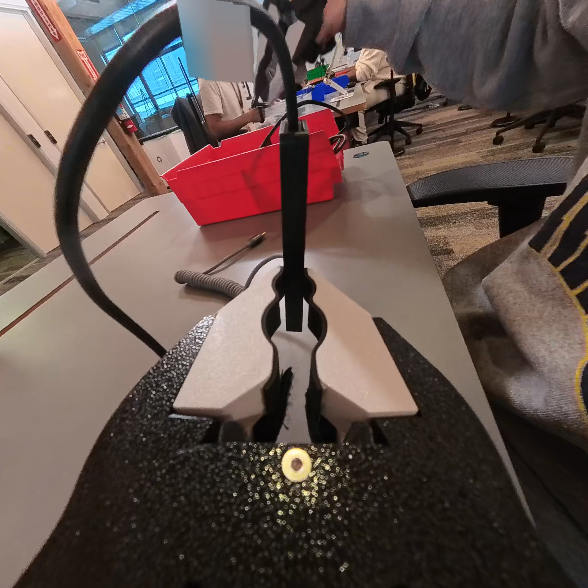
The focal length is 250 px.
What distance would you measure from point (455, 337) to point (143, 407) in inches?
7.58

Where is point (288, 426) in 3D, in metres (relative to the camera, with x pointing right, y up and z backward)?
(-0.003, -0.087, -0.162)

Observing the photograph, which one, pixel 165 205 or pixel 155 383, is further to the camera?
pixel 165 205

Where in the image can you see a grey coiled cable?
[207,281]

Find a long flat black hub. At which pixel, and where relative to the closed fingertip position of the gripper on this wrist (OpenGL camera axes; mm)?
[294,206], offset (0, 21, 49)

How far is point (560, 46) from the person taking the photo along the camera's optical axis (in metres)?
0.26

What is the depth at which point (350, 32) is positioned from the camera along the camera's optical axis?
0.35m

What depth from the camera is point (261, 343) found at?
83 millimetres

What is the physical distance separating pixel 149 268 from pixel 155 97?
232.57 inches

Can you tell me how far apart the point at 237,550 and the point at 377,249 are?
0.28m

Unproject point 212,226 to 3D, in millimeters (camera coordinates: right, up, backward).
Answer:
(-154, 129, -470)

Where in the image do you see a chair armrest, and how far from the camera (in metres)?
(493,181), 0.346 metres

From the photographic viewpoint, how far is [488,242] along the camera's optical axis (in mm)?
1284

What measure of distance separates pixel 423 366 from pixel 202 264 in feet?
1.12

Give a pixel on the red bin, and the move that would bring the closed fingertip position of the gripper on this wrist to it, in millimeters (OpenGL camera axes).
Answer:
(254, 184), offset (-65, 163, -252)

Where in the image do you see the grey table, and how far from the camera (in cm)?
(92, 367), 25.6 cm

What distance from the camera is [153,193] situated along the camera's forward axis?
11.167 ft

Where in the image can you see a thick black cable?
(82, 152)

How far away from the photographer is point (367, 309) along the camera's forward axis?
218mm

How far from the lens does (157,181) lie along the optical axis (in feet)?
10.99

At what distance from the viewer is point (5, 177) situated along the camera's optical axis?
9.640ft

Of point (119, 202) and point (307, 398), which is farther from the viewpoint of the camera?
point (119, 202)

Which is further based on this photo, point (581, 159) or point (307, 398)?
point (581, 159)
